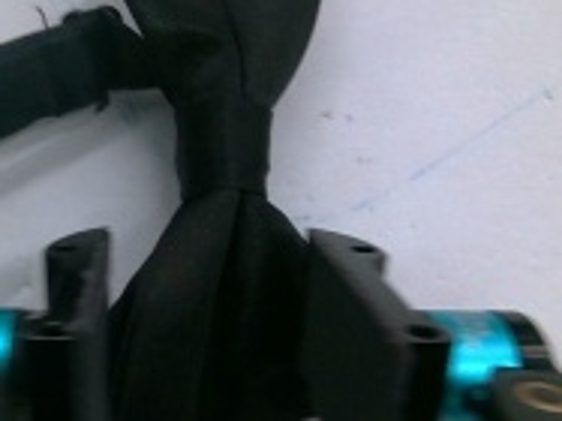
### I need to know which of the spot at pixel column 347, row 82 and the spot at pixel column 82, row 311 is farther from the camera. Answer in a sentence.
Of the spot at pixel column 347, row 82 and the spot at pixel column 82, row 311, the one sitting further away is the spot at pixel column 347, row 82.

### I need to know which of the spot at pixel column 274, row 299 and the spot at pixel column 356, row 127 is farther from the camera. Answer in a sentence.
Of the spot at pixel column 274, row 299 and the spot at pixel column 356, row 127, the one sitting further away is the spot at pixel column 356, row 127.

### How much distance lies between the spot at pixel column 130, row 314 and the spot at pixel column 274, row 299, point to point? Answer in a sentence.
Going straight from the spot at pixel column 130, row 314 to the spot at pixel column 274, row 299 covers 0.8 inches.

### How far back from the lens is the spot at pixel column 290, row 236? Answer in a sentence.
The distance from the camera to the spot at pixel column 290, row 236 is 3.8 inches.

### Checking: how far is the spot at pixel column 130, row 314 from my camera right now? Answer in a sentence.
Relative to the camera, the spot at pixel column 130, row 314 sits at a depth of 3.3 inches.

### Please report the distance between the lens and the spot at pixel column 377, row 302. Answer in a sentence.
From the lens, the spot at pixel column 377, row 302 is about 3.1 inches away.

